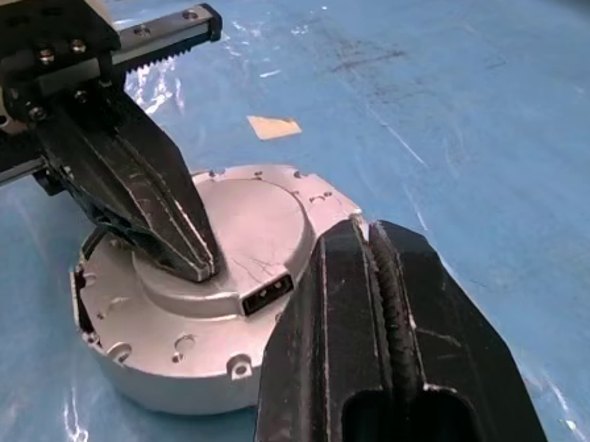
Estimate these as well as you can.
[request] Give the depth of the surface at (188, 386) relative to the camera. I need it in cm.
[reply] 14.4 cm
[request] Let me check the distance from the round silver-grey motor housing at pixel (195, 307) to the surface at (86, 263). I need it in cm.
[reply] 4.8 cm
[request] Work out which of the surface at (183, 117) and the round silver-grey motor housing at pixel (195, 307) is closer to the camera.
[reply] the round silver-grey motor housing at pixel (195, 307)
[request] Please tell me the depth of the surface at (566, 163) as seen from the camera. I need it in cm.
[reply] 25.0 cm
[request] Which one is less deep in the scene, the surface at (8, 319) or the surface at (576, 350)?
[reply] the surface at (576, 350)
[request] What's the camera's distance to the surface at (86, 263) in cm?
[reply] 17.4 cm
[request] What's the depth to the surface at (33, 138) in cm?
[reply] 15.4 cm
